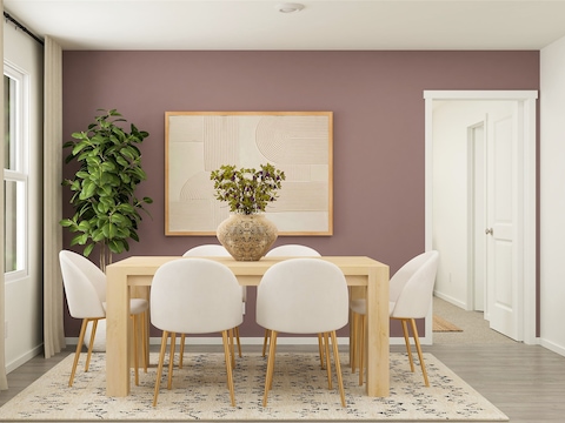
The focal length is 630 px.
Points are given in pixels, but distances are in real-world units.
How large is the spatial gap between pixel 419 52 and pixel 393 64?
24 centimetres

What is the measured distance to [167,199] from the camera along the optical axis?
528 centimetres

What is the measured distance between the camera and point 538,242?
5.46 metres

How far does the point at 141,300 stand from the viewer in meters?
4.06

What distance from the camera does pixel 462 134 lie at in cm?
758

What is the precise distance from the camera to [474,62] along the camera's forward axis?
17.8 feet

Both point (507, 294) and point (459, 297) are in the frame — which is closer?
point (507, 294)

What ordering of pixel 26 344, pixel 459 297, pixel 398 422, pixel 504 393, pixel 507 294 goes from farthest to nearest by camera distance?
pixel 459 297 > pixel 507 294 > pixel 26 344 > pixel 504 393 > pixel 398 422

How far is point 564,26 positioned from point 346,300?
9.37 feet

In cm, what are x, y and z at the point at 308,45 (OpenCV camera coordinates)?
(22, -137, 521)

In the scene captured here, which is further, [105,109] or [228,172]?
[105,109]

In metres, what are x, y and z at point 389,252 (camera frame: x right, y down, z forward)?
(0.90, 0.35, 5.41)

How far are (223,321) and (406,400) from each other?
1147 millimetres

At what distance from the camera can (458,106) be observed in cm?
767

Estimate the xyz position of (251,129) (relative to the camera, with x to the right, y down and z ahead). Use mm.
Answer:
(-265, -691, 5334)

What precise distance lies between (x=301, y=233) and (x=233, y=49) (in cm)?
166

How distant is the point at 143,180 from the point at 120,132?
0.54 meters

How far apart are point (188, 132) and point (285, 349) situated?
6.46 ft

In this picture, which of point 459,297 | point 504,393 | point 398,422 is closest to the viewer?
point 398,422

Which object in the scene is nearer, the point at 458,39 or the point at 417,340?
the point at 417,340

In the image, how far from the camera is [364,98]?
17.7ft

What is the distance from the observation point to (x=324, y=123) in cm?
534

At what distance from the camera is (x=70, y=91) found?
5.28 meters
